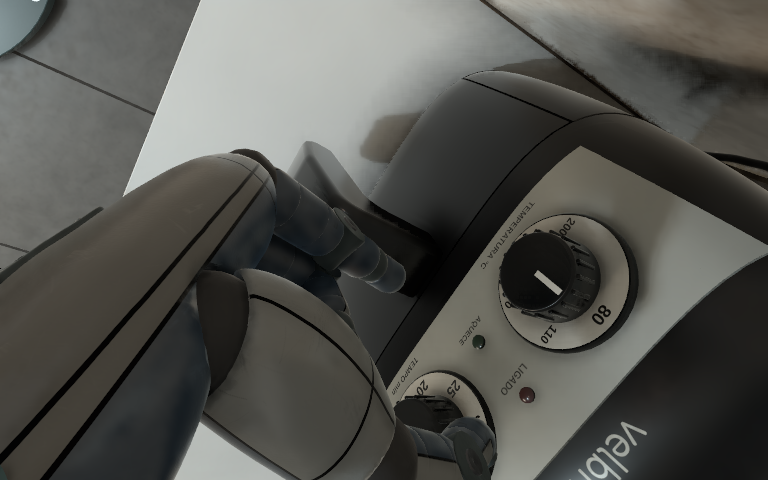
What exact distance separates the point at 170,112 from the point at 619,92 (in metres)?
0.390

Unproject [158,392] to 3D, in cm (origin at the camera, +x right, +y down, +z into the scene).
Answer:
(-2.9, 2.0, 6.3)

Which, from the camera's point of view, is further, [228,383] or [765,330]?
[765,330]

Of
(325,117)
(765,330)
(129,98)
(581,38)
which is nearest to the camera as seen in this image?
(765,330)

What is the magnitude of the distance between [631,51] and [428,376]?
0.248m

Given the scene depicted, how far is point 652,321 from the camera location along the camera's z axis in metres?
0.196

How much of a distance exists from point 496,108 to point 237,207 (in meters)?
0.255

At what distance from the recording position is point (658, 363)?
0.193 metres

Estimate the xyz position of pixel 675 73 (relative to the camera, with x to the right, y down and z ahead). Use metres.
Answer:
(0.187, -0.107, 0.313)

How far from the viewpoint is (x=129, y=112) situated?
1203mm

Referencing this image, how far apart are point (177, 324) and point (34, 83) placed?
1.366 m

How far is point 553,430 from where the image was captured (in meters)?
0.213

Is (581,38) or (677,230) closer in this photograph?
(677,230)

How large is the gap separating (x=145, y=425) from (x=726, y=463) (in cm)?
20.7

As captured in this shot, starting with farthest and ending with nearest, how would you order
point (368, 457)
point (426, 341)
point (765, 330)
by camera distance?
point (426, 341), point (765, 330), point (368, 457)

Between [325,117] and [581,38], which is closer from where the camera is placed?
[581,38]

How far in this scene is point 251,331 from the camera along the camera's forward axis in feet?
0.260

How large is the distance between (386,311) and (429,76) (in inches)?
8.52

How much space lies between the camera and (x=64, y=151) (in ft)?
3.955

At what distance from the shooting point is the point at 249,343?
7.9 centimetres

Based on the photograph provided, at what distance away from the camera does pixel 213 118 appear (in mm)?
391

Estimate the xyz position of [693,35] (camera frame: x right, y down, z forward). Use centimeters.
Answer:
(15.6, -10.3, 24.5)

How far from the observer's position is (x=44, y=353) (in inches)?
2.22
